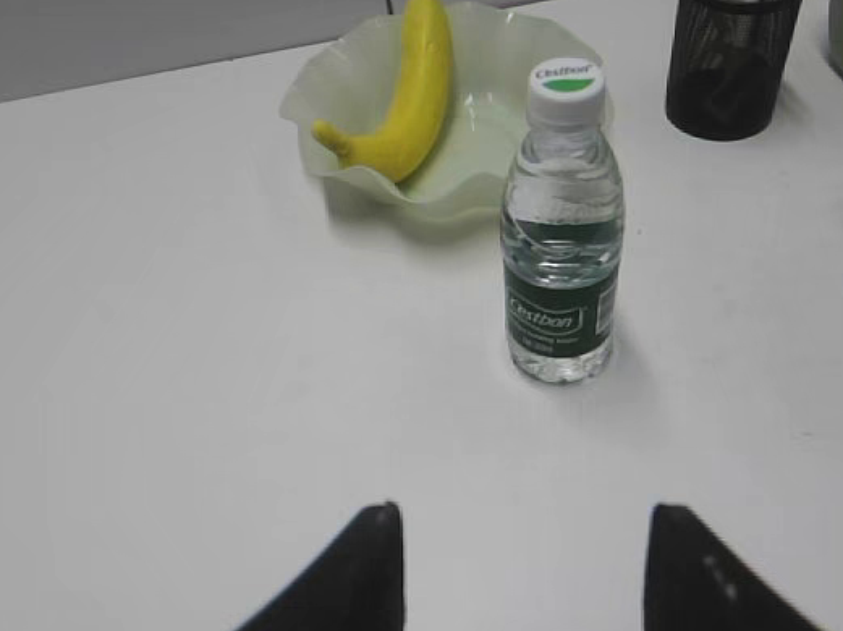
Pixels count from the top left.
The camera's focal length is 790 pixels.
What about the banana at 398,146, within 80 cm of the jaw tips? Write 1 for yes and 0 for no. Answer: 1
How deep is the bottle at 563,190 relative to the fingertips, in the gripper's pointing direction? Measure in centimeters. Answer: The bottle at 563,190 is 24.1 cm ahead.
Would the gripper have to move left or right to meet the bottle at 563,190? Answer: Should be right.
